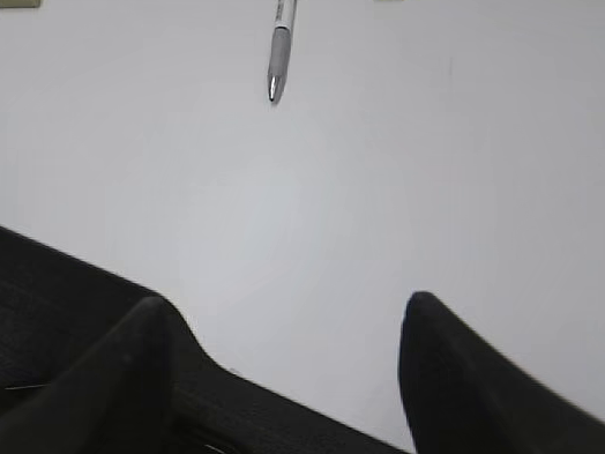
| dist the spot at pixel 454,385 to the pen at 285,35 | 33.3 cm. |
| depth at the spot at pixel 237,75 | 38.2 cm. |
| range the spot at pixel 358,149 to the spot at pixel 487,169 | 8.0 cm. |
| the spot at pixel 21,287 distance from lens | 105.5 cm. |
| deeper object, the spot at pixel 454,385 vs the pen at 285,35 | The pen at 285,35. |
